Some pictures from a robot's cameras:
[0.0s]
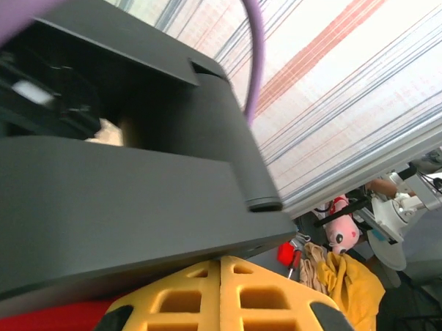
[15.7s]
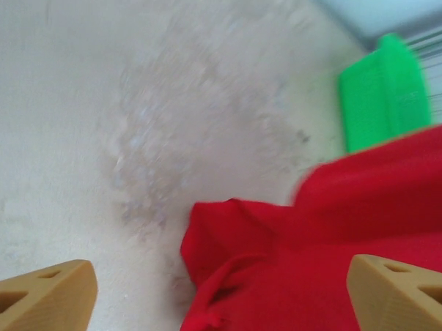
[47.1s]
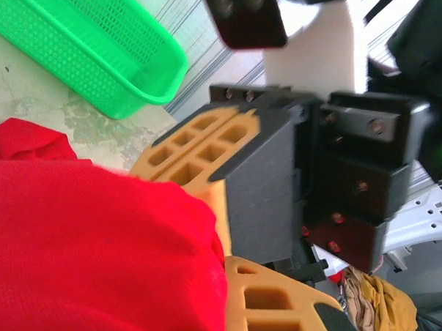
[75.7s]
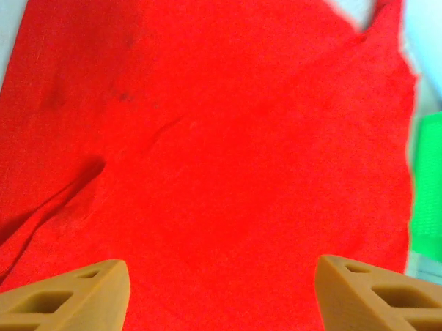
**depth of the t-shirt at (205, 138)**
248 mm

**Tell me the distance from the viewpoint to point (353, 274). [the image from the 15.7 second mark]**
92 mm

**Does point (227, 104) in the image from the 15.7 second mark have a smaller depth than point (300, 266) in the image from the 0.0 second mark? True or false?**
True

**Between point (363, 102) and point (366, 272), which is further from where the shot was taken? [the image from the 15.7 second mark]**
Point (363, 102)

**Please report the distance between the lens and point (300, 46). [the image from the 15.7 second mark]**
482 mm

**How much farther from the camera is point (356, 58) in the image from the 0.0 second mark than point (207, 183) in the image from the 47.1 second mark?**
384 mm

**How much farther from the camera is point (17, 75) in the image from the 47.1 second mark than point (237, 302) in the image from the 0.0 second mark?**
327 mm

